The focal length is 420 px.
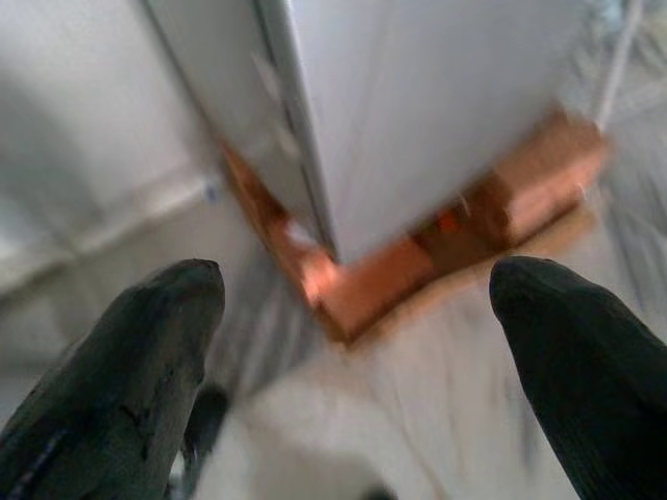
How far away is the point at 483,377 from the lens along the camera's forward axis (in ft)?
2.307

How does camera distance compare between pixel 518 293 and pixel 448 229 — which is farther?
pixel 448 229

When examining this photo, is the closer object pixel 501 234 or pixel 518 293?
pixel 518 293

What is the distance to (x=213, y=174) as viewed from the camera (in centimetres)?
93.7

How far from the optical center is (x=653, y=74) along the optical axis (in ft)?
3.155

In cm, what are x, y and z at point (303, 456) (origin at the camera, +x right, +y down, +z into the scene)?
(-4.9, 33.7, 66.9)

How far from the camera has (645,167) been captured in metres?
0.865

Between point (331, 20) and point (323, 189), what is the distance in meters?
0.174

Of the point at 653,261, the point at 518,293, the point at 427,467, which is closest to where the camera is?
the point at 518,293

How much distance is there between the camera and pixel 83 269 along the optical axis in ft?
2.948

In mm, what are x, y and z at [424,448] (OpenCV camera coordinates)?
(143, 320, 662)

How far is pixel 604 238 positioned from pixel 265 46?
0.766m

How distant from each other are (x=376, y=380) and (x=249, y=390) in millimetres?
221

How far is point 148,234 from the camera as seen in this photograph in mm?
916

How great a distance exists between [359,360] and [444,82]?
1.580 ft

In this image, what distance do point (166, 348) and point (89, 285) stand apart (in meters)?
0.949

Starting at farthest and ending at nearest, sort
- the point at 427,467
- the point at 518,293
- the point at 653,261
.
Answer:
the point at 653,261 → the point at 427,467 → the point at 518,293

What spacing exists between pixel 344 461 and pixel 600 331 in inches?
26.80

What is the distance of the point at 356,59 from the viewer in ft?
1.114

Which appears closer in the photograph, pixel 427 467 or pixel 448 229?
pixel 427 467

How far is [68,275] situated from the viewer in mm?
898

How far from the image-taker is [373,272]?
0.737m

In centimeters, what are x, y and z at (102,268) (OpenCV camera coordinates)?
(-49.7, 4.6, 89.4)
